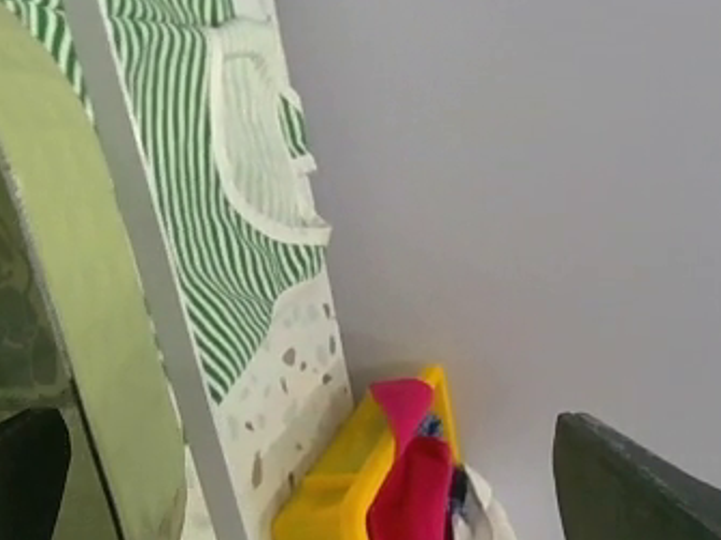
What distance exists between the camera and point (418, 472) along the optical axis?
58.7cm

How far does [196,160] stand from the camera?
0.446m

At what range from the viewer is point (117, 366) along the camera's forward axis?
0.124 m

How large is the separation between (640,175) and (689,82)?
0.072 meters

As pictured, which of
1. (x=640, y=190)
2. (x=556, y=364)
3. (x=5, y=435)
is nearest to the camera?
(x=5, y=435)

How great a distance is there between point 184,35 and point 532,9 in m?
0.296

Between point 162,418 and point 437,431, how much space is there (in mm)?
560

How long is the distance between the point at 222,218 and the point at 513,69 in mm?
284

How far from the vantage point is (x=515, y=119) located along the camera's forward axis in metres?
0.637

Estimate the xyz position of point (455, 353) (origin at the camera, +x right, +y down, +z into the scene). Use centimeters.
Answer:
(7.8, 6.9, 69.1)

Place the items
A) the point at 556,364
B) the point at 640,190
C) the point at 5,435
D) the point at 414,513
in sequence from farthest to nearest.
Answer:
the point at 556,364
the point at 640,190
the point at 414,513
the point at 5,435

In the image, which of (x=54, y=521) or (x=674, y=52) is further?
(x=674, y=52)

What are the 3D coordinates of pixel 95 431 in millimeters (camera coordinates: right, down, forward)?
(-37, 22, 115)

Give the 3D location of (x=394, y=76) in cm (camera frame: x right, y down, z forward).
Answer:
(2.7, -15.0, 65.5)

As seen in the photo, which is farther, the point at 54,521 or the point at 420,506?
the point at 420,506

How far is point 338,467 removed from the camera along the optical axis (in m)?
0.531

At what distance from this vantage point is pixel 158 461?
134mm

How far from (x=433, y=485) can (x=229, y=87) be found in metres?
0.298

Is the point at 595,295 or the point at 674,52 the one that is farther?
the point at 595,295

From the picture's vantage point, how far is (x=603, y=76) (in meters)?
0.612

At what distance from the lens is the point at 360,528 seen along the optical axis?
46.9 centimetres

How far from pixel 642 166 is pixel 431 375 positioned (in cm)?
22.4

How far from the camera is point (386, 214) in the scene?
68.2 centimetres
